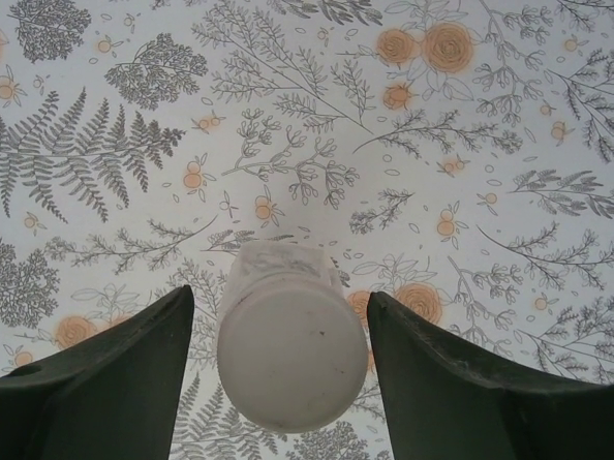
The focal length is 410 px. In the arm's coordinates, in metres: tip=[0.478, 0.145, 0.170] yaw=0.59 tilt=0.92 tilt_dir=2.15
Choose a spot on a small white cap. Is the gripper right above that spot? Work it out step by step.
Small white cap: pixel (290, 346)
Where the gripper would land: (280, 298)
Offset right in the picture: about 0.003 m
Offset up in the picture: about -0.012 m
Picture right, in the arm's axes = (cos(yaw), sin(yaw)) = (cos(0.59), sin(0.59)) = (0.831, 0.556)
Picture up, in the arm's axes = (-sin(yaw), cos(yaw)) = (-0.556, 0.831)
Move = offset right * picture right + offset up * picture up = 0.003 * (0.831, 0.556) + (-0.012) * (-0.556, 0.831) = (0.009, -0.008) m
Goal = tip + move = (0.478, 0.145) + (0.009, -0.008) = (0.487, 0.137) m
Distance to move = sqrt(0.009^2 + (-0.008)^2) = 0.012 m
Lined up (within 0.02 m)? 0.012 < 0.02, so yes
